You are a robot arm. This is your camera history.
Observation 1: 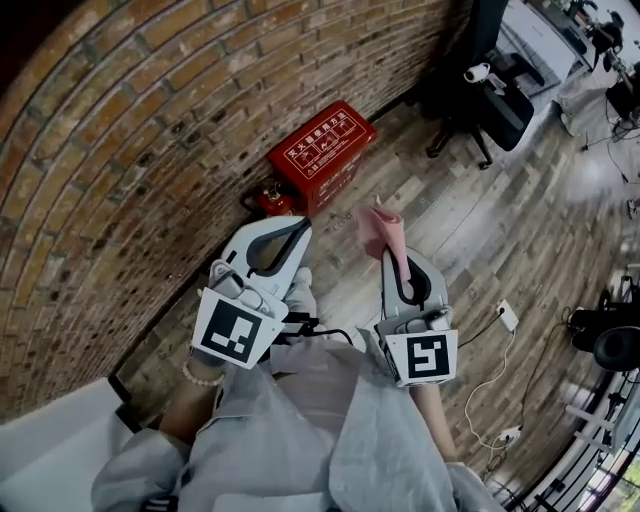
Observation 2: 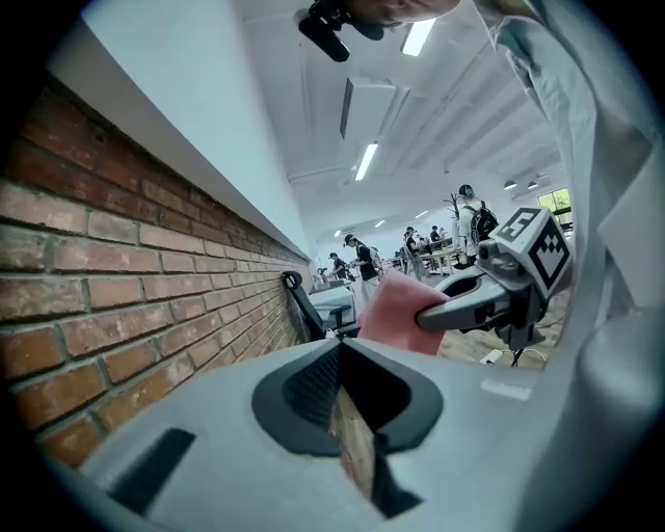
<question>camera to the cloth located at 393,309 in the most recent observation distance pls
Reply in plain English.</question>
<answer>17 centimetres.</answer>
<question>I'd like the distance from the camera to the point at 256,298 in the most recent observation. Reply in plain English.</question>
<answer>It's roughly 73 centimetres from the lens.</answer>
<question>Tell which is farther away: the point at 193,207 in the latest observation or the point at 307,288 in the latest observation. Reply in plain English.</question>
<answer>I'd go with the point at 307,288 in the latest observation.</answer>
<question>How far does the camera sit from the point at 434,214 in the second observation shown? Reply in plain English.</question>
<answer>452 centimetres from the camera.</answer>
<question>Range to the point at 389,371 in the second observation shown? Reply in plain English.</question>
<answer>Roughly 6 centimetres.</answer>
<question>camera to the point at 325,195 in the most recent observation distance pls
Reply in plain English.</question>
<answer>Around 389 centimetres.</answer>
